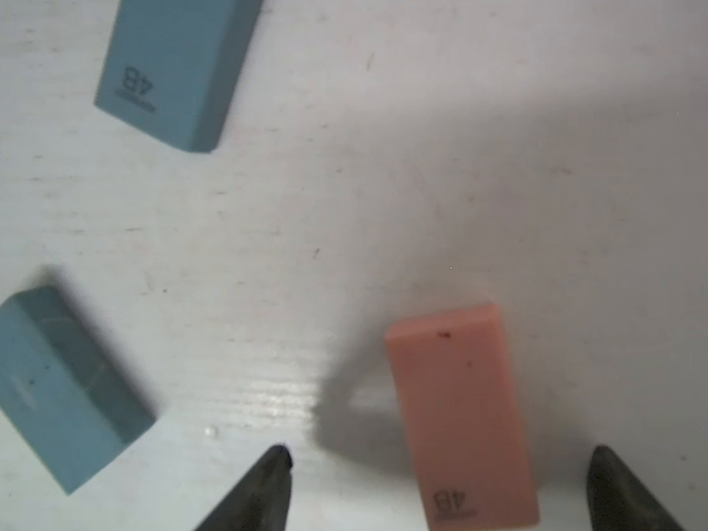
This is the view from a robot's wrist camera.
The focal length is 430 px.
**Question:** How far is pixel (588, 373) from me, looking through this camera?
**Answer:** 0.089 m

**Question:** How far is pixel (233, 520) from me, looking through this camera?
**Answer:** 0.080 m

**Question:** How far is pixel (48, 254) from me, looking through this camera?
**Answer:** 0.123 m

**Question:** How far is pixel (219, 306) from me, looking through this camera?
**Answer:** 0.112 m

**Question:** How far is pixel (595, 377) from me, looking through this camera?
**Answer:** 0.089 m

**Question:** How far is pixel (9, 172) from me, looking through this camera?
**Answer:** 0.120 m

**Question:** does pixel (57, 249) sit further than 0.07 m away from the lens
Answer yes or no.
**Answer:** yes

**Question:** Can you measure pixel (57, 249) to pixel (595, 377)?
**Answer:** 0.133 m

